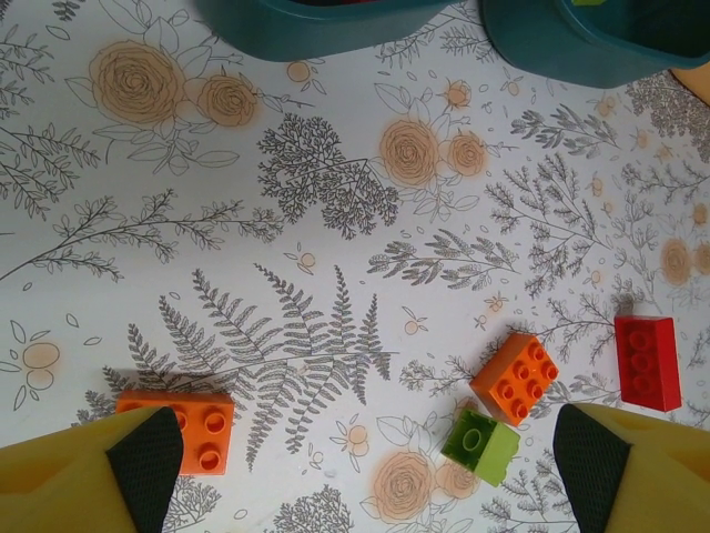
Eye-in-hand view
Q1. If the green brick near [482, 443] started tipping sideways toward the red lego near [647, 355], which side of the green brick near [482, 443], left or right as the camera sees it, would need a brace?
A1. Right

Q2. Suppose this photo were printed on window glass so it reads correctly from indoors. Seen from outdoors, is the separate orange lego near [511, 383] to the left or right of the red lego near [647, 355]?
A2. Right

